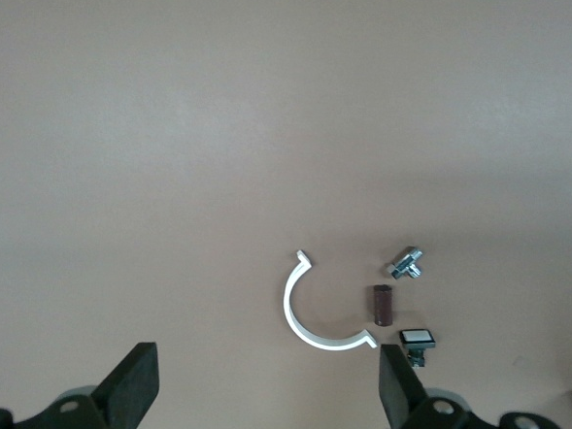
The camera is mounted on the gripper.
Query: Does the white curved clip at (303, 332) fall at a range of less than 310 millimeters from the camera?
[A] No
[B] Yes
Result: [A]
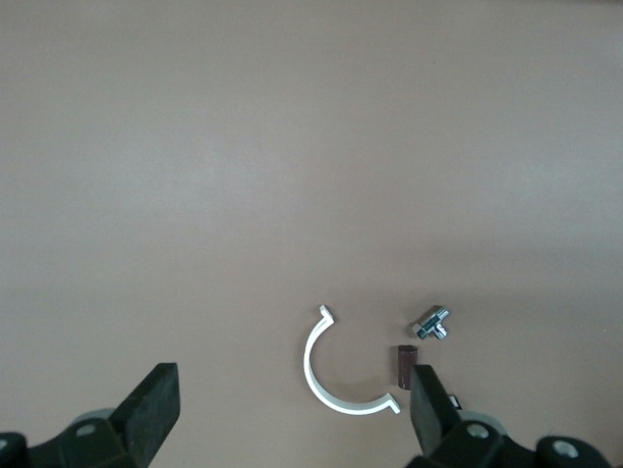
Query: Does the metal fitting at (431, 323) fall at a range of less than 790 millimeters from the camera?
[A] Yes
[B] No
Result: [A]
